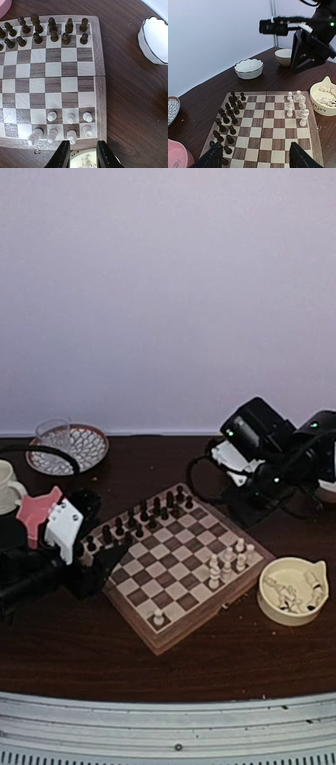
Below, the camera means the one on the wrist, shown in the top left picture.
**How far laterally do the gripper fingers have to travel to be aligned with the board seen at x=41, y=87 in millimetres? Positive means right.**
-76

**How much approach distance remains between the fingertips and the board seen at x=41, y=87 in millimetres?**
129

